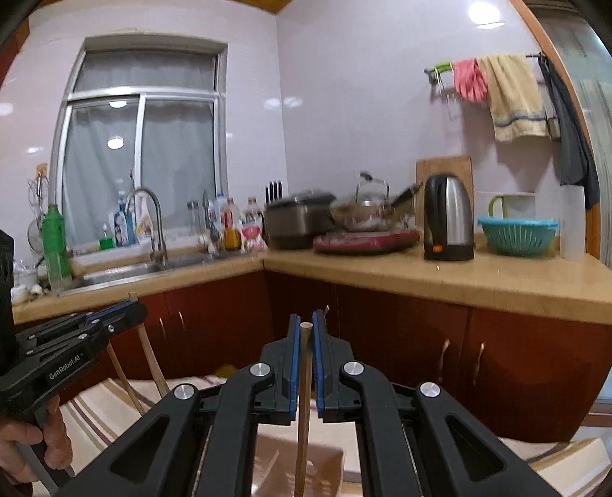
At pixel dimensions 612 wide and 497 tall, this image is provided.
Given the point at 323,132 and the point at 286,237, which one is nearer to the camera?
the point at 286,237

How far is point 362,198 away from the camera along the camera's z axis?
0.759 metres

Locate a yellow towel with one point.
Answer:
(515, 97)

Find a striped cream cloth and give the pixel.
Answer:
[104,415]

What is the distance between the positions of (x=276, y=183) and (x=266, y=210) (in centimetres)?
25.5

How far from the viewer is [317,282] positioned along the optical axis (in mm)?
712

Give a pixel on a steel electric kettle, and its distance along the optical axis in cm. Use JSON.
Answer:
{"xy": [448, 222], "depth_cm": 53.5}

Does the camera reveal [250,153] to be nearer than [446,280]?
No

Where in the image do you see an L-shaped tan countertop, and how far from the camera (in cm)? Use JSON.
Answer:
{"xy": [485, 278], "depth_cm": 39.1}

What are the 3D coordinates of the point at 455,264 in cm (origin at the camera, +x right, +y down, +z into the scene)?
(36.5, 3.6, 51.9)

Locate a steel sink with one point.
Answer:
(116, 276)

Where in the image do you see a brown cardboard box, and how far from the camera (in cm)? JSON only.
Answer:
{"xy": [324, 465], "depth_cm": 14.5}

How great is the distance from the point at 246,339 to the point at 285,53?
2005mm

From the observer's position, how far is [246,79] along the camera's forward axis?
4.665 ft

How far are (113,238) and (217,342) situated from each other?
81.6 cm

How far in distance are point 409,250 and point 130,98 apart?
1.765 m

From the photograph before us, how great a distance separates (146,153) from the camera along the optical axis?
122.3 centimetres

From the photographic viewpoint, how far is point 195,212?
1326mm

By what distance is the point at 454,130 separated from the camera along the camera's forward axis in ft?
2.610

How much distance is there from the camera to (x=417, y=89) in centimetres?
86.9

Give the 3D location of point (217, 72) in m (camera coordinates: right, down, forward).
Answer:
(-0.650, -1.323, 1.400)

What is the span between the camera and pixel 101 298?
0.529 metres
